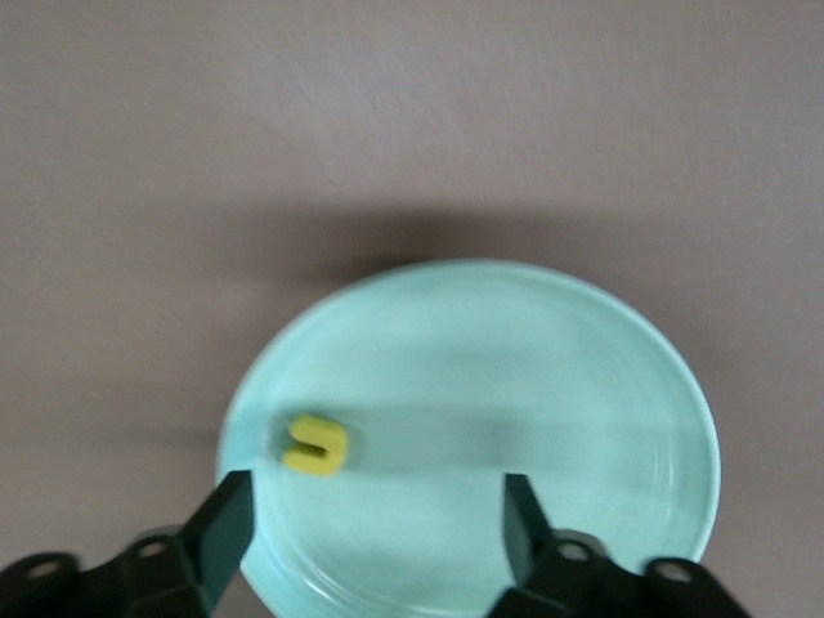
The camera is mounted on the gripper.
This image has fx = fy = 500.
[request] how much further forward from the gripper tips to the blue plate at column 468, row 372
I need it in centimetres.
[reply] 4.7 centimetres.
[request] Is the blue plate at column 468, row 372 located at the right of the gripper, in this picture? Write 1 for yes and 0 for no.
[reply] 1
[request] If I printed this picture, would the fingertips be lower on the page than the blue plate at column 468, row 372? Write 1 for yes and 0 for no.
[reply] 1.
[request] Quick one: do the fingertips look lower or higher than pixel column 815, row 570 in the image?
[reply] Higher.
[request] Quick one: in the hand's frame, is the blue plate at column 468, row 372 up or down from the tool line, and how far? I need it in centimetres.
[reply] Up by 2.9 centimetres.
